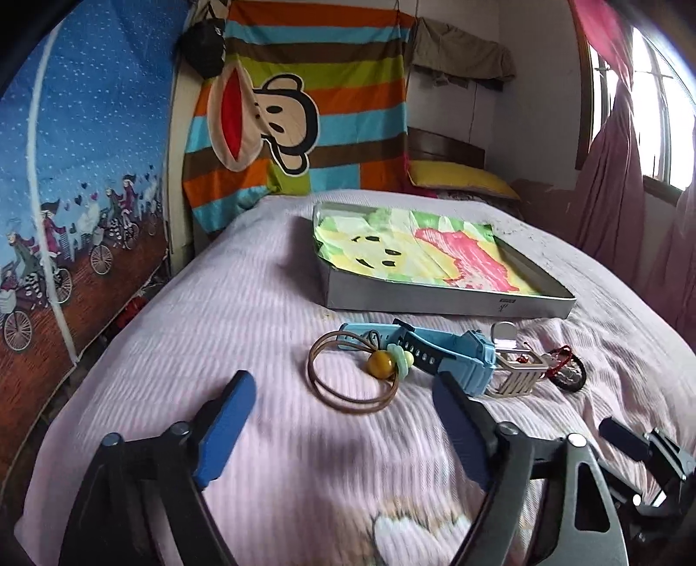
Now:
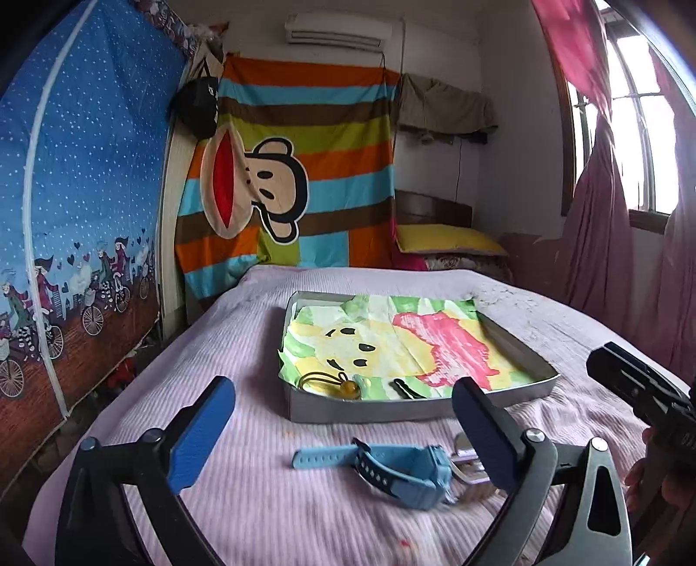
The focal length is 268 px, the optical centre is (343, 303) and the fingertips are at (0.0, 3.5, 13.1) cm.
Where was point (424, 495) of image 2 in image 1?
[472, 375]
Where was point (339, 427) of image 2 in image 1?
[375, 315]
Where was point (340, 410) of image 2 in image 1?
[378, 294]
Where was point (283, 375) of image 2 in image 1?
[322, 254]
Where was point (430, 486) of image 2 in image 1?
[479, 364]
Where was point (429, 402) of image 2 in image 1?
[462, 292]
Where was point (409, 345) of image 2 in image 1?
[432, 254]
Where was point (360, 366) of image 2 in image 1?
[389, 266]
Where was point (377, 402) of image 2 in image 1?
[414, 286]
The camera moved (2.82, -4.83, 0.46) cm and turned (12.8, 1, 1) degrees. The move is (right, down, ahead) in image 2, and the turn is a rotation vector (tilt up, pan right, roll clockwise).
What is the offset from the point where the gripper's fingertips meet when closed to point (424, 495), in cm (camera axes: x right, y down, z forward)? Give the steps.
In image 1: (472, 375)
Lens distortion: too large to triangulate
Depth by eye ≈ 13.7 cm
Right of the camera ≈ 5.3 cm
Down from the camera ≈ 12.6 cm
Offset = (right, down, depth) − fingertips = (5.3, 12.6, 13.7) − (0.0, 3.5, 13.1) = (5.3, 9.1, 0.6) cm
Would closing now pinch that exact spot? no
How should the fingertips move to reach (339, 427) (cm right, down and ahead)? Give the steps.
In image 1: (375, 315)
Lens distortion: too large to triangulate
Depth by eye ≈ 21.6 cm
Right of the camera ≈ -0.4 cm
Down from the camera ≈ 10.8 cm
Offset = (right, down, depth) − fingertips = (-0.4, 10.8, 21.6) − (0.0, 3.5, 13.1) = (-0.4, 7.3, 8.5) cm
Would closing now pinch that exact spot? no
